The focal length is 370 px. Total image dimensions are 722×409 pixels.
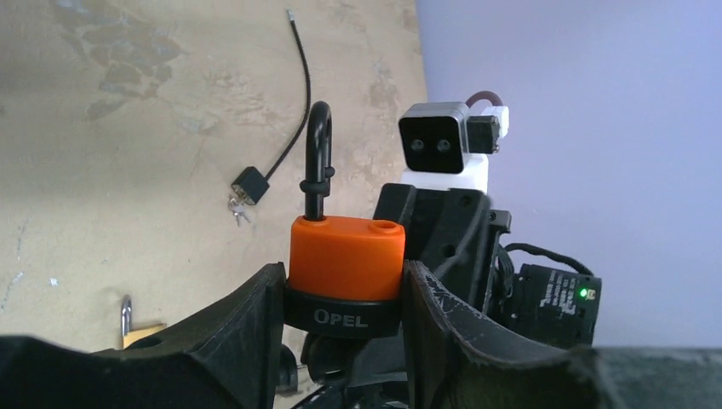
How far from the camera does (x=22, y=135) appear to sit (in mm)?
283

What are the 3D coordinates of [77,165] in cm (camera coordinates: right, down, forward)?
(-24.6, -3.6, 30.8)

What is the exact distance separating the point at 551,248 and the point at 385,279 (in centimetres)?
63.8

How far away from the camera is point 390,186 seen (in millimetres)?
231

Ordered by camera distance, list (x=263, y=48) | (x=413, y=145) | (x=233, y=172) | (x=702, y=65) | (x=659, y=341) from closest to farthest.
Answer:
(x=413, y=145) → (x=233, y=172) → (x=263, y=48) → (x=702, y=65) → (x=659, y=341)

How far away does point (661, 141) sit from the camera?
0.54 metres

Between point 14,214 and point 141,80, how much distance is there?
15.4 centimetres

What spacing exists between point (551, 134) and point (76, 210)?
67.4cm

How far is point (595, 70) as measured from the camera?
0.58 metres

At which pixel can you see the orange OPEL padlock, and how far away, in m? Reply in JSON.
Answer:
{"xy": [345, 247], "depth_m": 0.128}

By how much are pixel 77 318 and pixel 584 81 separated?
73.2 centimetres

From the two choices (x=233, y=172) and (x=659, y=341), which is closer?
(x=233, y=172)

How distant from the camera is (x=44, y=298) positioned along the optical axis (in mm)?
289

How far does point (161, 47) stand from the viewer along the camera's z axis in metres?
0.36

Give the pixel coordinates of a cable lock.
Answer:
[249,184]

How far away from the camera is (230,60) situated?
16.44 inches

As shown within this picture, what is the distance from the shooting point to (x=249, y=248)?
0.43 metres

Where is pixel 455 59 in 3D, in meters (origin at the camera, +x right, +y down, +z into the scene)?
(0.178, -0.298, 0.731)

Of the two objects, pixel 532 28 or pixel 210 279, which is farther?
pixel 532 28
